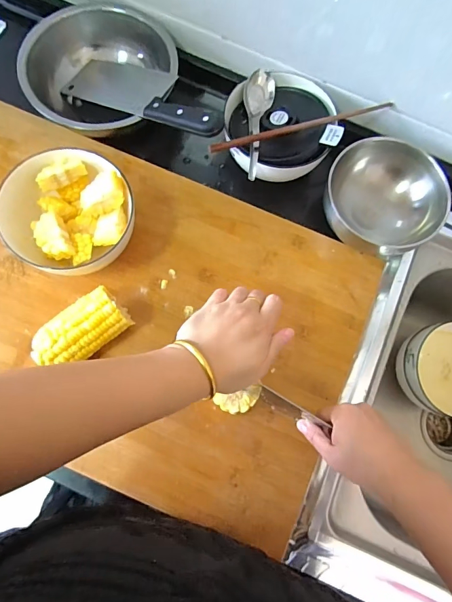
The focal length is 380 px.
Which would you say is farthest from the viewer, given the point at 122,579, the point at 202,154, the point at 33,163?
the point at 202,154

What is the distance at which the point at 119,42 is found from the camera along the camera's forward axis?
536 millimetres

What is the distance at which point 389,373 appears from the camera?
687 mm

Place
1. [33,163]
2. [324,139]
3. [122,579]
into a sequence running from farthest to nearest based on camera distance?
[324,139] > [33,163] > [122,579]

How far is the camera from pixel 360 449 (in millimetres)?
339

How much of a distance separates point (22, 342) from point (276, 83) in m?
0.469

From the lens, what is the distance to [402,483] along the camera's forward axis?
31.0cm

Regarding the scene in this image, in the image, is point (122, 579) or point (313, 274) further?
point (313, 274)

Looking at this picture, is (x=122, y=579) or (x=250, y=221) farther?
(x=250, y=221)

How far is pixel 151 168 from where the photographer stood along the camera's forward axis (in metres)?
0.528

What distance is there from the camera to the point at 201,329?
34.4 cm

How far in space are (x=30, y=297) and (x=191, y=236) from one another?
0.216 meters

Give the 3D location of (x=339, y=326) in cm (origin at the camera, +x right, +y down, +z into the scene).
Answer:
(14.3, 3.2, 48.1)

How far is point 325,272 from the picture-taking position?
1.642 ft

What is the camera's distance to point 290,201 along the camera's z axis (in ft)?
2.002

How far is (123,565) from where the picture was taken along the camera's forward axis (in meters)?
0.150

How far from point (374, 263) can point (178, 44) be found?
16.09 inches

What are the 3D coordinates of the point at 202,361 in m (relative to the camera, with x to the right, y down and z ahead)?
(-0.020, 0.051, 0.321)

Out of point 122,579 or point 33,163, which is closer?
point 122,579

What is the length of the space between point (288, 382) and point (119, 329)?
209 mm

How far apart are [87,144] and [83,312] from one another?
26.7 centimetres

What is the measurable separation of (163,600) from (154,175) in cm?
48.3

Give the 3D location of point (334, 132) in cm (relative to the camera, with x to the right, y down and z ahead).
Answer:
(13.7, -21.2, 47.8)
